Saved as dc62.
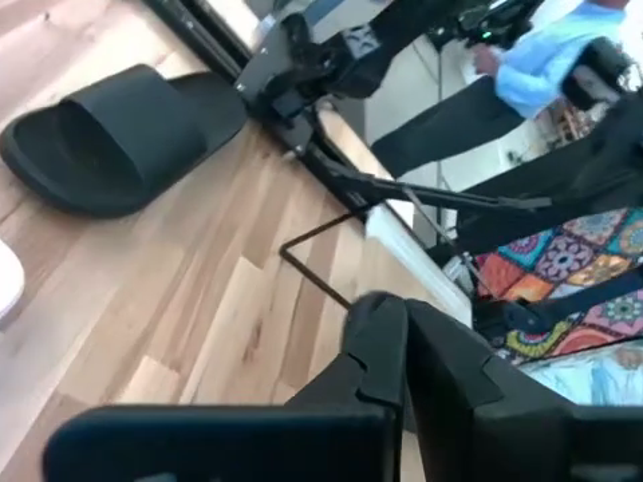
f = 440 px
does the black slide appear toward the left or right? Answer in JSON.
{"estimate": "left"}
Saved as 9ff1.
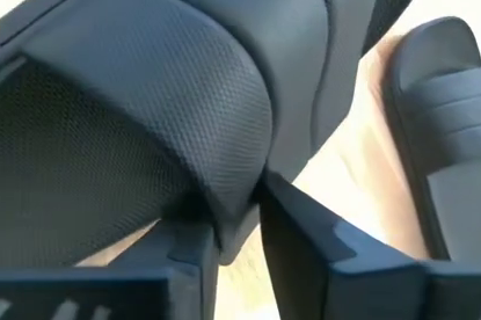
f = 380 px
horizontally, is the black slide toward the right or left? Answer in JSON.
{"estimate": "right"}
